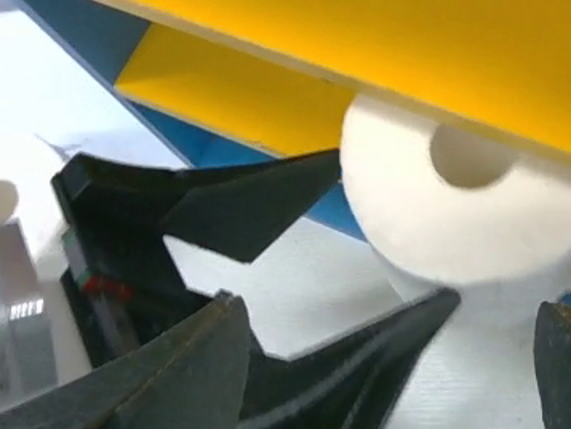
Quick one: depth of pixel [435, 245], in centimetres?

26.0

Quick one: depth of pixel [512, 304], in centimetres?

27.2

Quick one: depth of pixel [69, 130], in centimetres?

63.9

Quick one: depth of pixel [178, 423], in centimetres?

10.6

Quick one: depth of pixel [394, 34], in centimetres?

26.0

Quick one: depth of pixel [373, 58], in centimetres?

25.9

